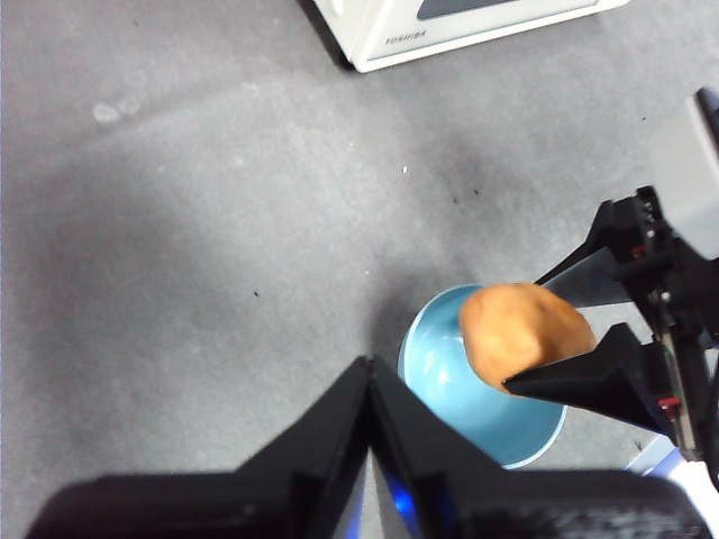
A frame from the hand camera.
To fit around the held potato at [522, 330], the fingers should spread 6.2 centimetres.
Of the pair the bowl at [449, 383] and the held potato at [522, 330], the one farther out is the bowl.
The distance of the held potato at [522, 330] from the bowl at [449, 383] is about 12.7 centimetres.
